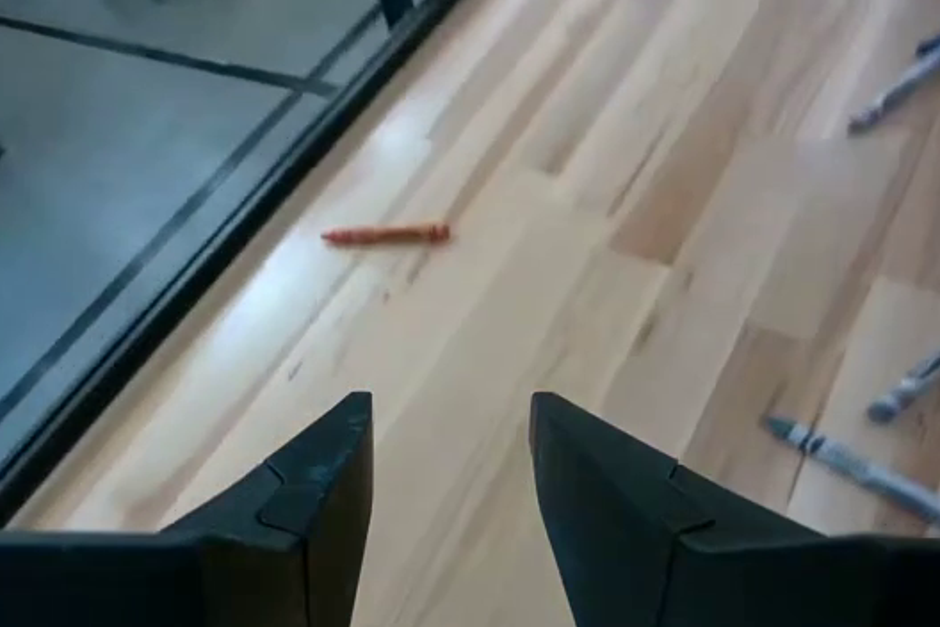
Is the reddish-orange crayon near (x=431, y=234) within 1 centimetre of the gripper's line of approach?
No.
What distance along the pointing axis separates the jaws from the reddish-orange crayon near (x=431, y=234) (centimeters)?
27.9 centimetres.
